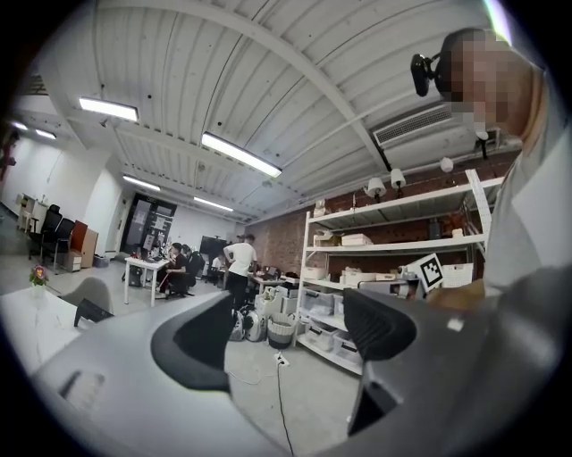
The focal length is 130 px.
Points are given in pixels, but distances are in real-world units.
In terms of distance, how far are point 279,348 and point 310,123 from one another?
3.044m

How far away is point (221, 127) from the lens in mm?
1622

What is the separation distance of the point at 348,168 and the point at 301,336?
2.832 metres

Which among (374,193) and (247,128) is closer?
(374,193)

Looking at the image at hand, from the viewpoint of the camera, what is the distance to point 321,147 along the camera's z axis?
1893 millimetres

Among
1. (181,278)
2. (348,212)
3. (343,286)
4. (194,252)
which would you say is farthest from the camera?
(194,252)

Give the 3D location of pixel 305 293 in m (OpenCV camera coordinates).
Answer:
(0.197, 0.883, 1.644)

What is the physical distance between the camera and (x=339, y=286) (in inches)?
55.91

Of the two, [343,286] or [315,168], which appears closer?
[343,286]

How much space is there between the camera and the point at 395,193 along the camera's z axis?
175.1 cm

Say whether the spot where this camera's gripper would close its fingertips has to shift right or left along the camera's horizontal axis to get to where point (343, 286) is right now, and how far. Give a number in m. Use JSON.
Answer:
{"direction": "right", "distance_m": 0.593}

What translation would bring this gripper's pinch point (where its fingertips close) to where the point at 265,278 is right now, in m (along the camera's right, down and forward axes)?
(-0.571, 1.160, 2.866)

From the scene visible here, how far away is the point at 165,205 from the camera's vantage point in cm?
413.5

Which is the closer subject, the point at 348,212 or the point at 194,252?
the point at 348,212

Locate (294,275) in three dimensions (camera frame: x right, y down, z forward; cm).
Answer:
(8.1, 92.7, 242.5)

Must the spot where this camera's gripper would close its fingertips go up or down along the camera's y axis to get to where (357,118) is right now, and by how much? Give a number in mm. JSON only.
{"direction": "up", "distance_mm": 1203}

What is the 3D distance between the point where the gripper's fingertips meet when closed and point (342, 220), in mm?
1892

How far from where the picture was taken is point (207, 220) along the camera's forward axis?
5.138 metres

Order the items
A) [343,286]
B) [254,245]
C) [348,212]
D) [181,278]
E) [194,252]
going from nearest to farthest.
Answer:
[343,286] → [348,212] → [181,278] → [194,252] → [254,245]

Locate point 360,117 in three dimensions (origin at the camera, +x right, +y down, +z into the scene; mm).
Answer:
(741, -1147, 1089)

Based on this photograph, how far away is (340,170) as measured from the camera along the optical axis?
2319mm

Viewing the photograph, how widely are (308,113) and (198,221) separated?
5.456m

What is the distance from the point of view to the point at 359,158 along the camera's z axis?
76.28 inches

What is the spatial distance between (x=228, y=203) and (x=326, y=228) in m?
3.357

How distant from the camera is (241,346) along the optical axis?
1.369 meters

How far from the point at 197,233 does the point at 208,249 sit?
79.3 centimetres

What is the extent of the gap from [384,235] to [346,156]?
1.375m
